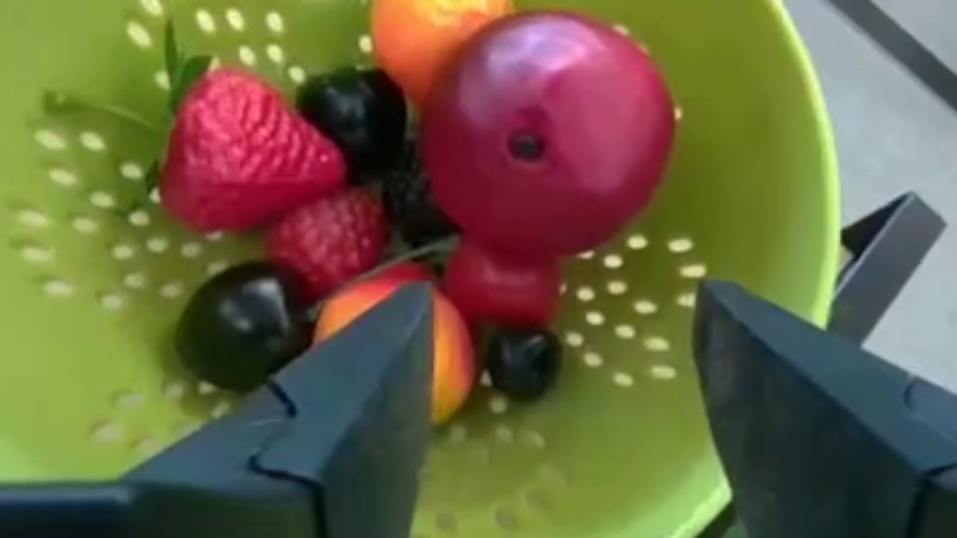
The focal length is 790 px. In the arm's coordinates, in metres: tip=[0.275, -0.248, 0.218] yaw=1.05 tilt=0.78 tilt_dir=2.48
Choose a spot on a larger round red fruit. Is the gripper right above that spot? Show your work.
Larger round red fruit: pixel (548, 132)
Going straight down, the gripper lands at: (517, 392)
Gap right in the image ≈ -0.001 m
Gap up in the image ≈ 0.036 m
Image right, in the arm's axes = (cos(yaw), sin(yaw)) = (cos(1.05), sin(1.05)) = (0.498, 0.867)
Image up, in the arm's axes = (-sin(yaw), cos(yaw)) = (-0.867, 0.498)
Move = gap right · image right + gap up · image up = -0.001 · (0.498, 0.867) + 0.036 · (-0.867, 0.498) = (-0.032, 0.017) m
Target = tip + move = (0.275, -0.248) + (-0.032, 0.017) = (0.243, -0.231) m
Length of the move = √((-0.032)² + 0.017²) = 0.036 m
Lined up (within 0.02 m)? 0.036 ≥ 0.02, so no
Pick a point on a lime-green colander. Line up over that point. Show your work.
Lime-green colander: pixel (299, 13)
Going straight down, the gripper lands at: (517, 392)
Gap right in the image ≈ -0.049 m
Gap up in the image ≈ 0.078 m
Image right, in the arm's axes = (cos(yaw), sin(yaw)) = (cos(1.05), sin(1.05)) = (0.498, 0.867)
Image up, in the arm's axes = (-sin(yaw), cos(yaw)) = (-0.867, 0.498)
Move = gap right · image right + gap up · image up = -0.049 · (0.498, 0.867) + 0.078 · (-0.867, 0.498) = (-0.092, -0.004) m
Target = tip + move = (0.275, -0.248) + (-0.092, -0.004) = (0.183, -0.252) m
Length of the move = √((-0.092)² + (-0.004)²) = 0.092 m
Lined up before moving (within 0.02 m)? 0.092 ≥ 0.02, so no
